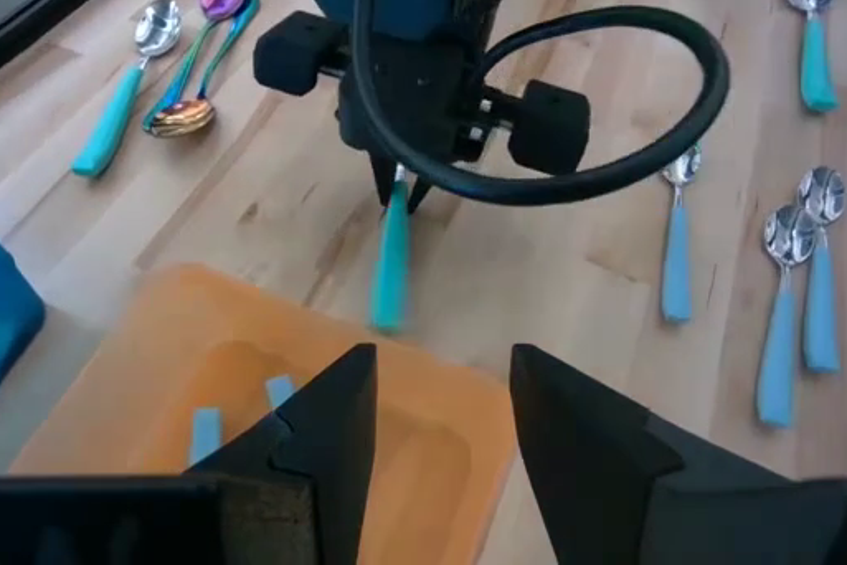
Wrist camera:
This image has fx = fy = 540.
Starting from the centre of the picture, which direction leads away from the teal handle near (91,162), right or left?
right
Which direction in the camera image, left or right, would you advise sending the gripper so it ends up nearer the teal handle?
left
